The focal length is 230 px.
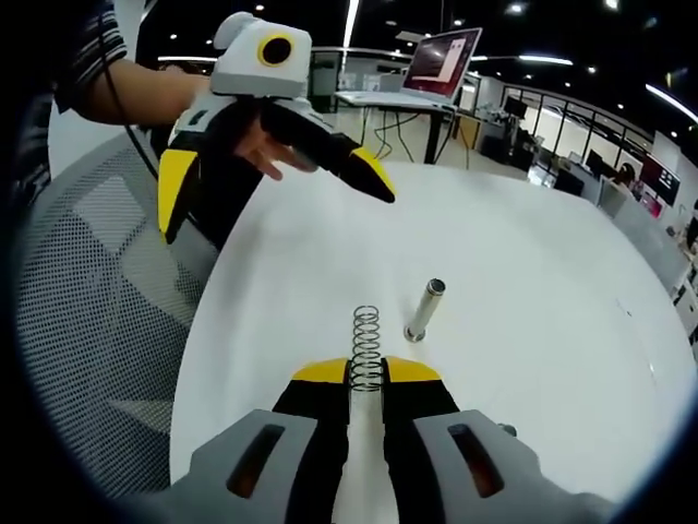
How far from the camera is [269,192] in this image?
348mm

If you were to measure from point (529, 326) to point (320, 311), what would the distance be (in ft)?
0.662

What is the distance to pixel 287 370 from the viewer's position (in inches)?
5.61

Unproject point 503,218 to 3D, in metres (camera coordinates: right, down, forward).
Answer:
(0.252, -0.071, 0.339)

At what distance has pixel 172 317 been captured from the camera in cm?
16.4

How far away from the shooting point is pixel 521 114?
10.558 ft

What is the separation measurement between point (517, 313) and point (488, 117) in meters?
5.769

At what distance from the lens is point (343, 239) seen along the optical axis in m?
0.260

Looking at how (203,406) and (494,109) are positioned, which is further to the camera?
(494,109)

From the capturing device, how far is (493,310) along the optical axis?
0.191m

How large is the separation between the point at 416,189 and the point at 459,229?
0.128 metres

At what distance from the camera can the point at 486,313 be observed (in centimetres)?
18.8

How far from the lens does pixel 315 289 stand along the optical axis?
0.202 m

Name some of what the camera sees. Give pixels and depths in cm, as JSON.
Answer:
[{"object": "spring", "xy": [368, 344], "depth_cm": 16.3}, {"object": "pin", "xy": [424, 309], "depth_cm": 14.6}]

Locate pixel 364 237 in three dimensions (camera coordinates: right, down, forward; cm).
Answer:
(0.8, -2.6, 26.5)

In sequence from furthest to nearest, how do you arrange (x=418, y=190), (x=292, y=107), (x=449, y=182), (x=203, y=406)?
(x=449, y=182)
(x=418, y=190)
(x=292, y=107)
(x=203, y=406)

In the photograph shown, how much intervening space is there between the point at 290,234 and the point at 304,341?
0.141 metres

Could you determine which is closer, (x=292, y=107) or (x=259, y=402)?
(x=259, y=402)
